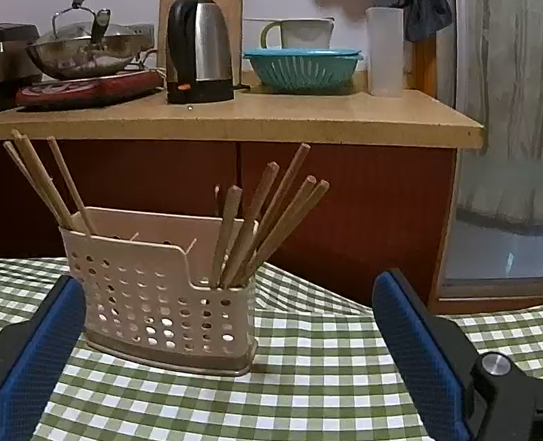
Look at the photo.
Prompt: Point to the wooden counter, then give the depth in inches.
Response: (211, 120), 26 inches

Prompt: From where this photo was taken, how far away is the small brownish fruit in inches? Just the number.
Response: Not visible

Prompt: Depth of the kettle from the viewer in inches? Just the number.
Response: 31

